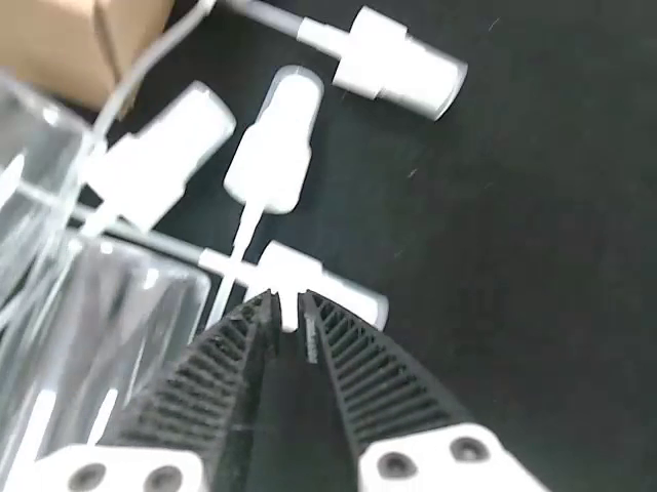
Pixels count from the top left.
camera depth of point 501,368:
17.2 centimeters
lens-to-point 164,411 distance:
8.9 centimeters
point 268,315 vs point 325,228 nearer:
point 268,315
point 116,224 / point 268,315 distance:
6.2 centimeters
